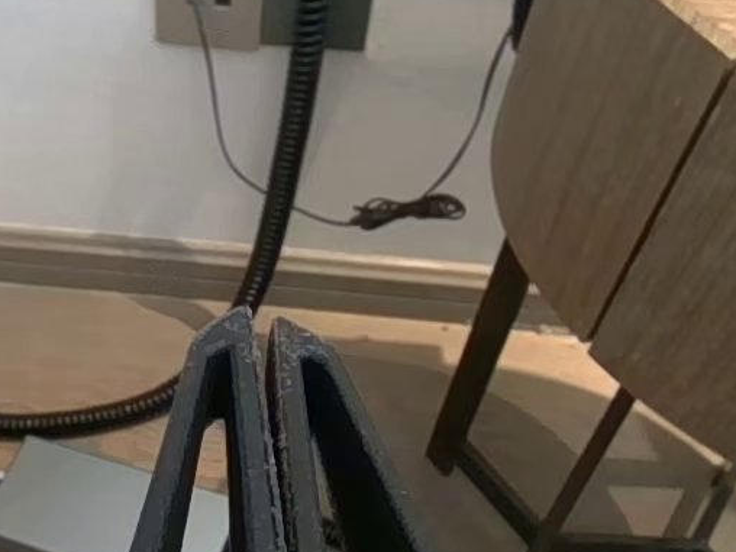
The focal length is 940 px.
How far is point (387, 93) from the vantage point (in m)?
0.826

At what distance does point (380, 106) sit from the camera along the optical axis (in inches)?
32.89

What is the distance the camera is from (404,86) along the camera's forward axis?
0.822 metres

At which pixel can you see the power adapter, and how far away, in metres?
[68, 515], 0.723 metres

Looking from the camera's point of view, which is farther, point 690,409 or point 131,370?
point 131,370

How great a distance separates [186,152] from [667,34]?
556mm

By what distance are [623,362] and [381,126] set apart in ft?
1.486

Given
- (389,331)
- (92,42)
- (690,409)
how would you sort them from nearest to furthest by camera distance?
(690,409), (92,42), (389,331)

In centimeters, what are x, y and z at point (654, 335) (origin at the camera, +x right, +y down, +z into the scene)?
(11.7, 2.6, 42.3)

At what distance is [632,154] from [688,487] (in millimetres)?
613

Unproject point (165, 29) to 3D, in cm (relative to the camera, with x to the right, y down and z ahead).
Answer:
(-16.4, -19.7, 75.9)

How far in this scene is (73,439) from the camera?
0.842 meters

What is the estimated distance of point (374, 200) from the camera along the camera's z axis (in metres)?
0.909

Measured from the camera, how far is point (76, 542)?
709mm

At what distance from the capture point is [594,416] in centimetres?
97.4

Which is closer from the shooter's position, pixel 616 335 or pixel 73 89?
pixel 616 335

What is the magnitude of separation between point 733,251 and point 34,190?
0.682m

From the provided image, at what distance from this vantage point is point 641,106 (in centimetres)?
39.2
